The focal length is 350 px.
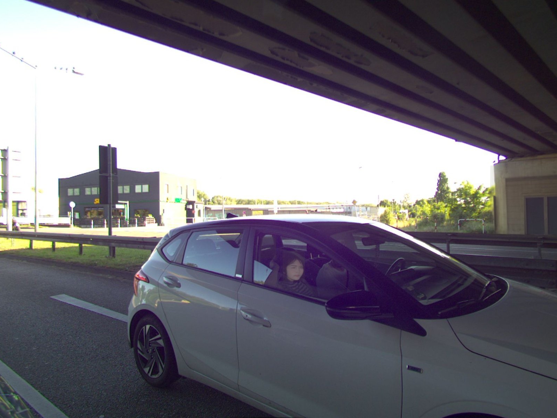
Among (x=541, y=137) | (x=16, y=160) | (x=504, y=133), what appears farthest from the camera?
(x=16, y=160)

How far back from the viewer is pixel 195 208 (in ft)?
179

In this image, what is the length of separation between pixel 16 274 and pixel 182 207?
44.5 m

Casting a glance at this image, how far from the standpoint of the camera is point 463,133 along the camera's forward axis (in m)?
17.3

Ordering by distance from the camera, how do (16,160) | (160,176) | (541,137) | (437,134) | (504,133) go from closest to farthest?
(437,134) < (504,133) < (541,137) < (16,160) < (160,176)

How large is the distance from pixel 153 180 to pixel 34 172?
2915 centimetres

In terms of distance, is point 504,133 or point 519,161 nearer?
point 504,133

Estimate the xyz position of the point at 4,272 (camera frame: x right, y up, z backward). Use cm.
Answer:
(-753, -168, -934)

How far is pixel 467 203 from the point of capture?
4929 cm

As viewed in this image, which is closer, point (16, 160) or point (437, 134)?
point (437, 134)

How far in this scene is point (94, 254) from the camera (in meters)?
11.9

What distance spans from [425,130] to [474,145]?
5.47 metres

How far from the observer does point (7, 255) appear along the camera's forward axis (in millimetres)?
12368

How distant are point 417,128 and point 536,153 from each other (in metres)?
11.5

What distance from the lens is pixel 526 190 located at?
2088 centimetres

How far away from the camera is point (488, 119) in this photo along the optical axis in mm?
13860

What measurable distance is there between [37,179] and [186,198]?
116 feet

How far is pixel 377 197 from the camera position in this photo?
3810cm

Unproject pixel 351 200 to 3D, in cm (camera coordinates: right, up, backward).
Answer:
(638, 73, -3071)

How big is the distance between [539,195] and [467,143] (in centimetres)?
649

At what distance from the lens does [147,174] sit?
4788cm

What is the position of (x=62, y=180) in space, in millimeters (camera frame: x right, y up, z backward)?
(-32889, 4174, -51919)
